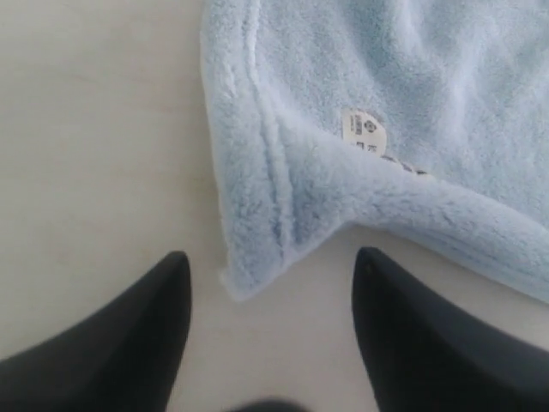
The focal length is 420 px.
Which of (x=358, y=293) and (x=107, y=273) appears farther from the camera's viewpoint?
(x=107, y=273)

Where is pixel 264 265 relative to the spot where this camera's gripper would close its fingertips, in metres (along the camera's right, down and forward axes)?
(-0.004, -0.007, 0.015)

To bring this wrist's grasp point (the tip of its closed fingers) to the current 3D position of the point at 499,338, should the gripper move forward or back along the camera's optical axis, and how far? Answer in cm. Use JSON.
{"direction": "back", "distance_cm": 4.8}

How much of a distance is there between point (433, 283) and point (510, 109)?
0.10m

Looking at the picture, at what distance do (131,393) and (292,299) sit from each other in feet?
0.32

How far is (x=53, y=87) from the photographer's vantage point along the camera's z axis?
149mm

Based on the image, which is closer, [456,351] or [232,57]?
[456,351]

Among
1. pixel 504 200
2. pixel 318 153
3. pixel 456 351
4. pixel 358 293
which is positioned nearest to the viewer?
pixel 456 351

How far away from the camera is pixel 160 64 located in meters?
0.16

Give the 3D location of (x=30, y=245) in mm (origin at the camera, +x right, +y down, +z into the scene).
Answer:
(-79, 19, 138)

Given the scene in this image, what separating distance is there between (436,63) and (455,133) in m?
0.03

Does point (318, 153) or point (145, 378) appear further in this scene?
point (318, 153)

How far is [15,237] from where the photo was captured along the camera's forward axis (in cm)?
13.7

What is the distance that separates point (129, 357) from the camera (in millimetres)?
70

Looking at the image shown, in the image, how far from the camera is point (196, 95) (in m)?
0.17

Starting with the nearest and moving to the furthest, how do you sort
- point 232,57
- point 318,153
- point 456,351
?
point 456,351
point 318,153
point 232,57

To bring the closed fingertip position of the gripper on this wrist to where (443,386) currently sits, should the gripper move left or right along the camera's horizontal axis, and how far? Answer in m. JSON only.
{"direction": "right", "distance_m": 0.025}

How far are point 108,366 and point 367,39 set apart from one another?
0.18 m

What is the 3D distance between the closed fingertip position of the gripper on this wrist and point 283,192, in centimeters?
3.3

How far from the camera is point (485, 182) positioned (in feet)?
0.65

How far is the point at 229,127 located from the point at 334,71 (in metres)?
0.07

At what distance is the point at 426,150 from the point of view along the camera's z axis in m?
0.19

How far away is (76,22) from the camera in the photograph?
0.509 feet

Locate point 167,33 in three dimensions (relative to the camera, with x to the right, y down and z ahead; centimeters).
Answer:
(-4.1, -6.0, 16.6)

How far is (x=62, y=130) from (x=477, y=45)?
0.638 ft

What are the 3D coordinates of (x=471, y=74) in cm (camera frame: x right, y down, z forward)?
(9.7, -5.5, 20.8)

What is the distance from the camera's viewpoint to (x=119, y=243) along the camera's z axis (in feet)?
0.48
